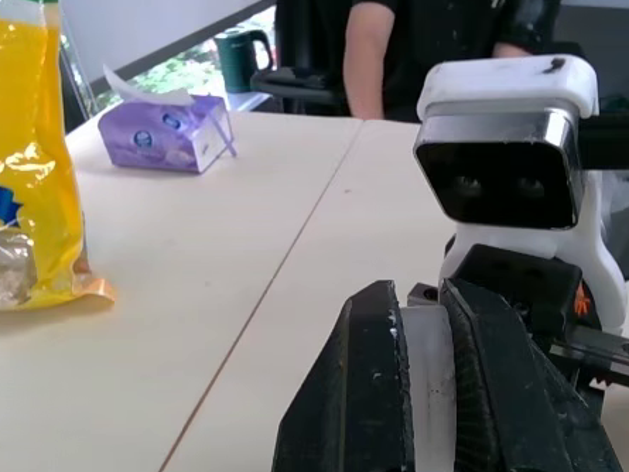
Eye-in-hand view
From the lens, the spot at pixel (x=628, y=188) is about 22.4 centimetres away.
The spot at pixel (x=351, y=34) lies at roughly 100.1 centimetres from the camera.
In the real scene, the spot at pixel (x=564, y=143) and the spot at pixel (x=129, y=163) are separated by 57.8 centimetres, point to point.
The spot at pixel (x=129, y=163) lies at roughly 63.9 centimetres from the camera.
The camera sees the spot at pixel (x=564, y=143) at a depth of 12.7 centimetres.
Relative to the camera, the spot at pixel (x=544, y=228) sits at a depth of 15.4 centimetres.
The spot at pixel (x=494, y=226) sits 16.7 centimetres from the camera.
